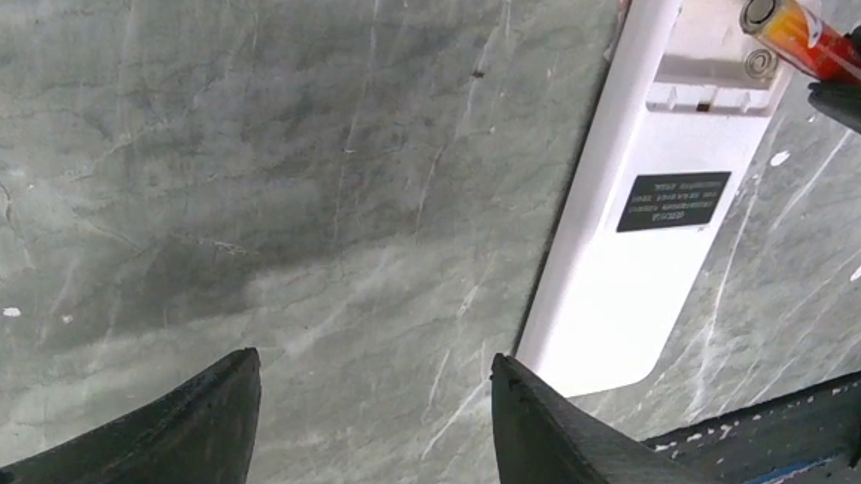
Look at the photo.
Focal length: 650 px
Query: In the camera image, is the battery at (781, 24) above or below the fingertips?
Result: above
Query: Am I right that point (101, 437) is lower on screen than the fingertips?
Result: yes
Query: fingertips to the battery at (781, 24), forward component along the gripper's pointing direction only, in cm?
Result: 5.5
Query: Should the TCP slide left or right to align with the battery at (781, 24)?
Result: right
